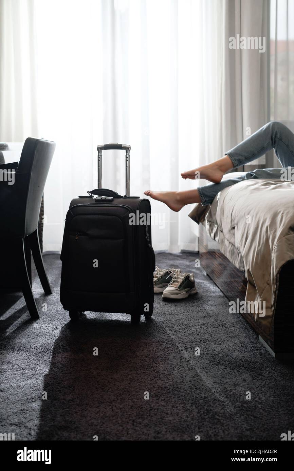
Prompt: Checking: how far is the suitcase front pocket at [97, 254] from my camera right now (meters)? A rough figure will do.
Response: ~3.2 m

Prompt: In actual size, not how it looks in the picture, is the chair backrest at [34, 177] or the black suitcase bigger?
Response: The black suitcase

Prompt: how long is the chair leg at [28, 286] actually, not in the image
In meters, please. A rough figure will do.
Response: ~0.4 m

